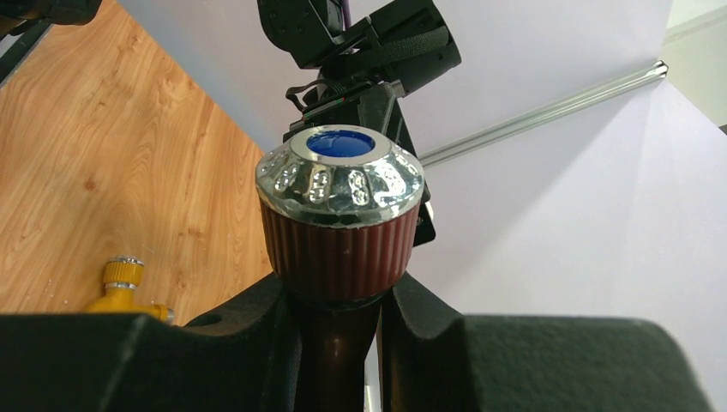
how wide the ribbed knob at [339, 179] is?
approx. 3.3 cm
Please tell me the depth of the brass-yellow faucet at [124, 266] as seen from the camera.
approx. 41.1 cm
